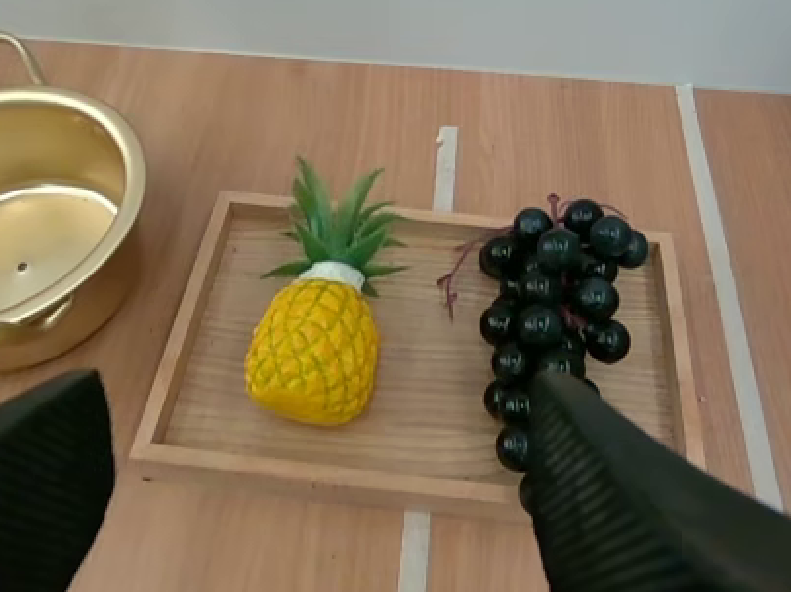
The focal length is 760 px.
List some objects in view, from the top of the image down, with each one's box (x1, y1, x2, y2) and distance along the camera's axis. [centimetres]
yellow toy pineapple: [246, 158, 402, 426]; 33.3 cm
wooden tray: [131, 193, 703, 520]; 36.9 cm
black grape bunch: [479, 195, 650, 473]; 36.6 cm

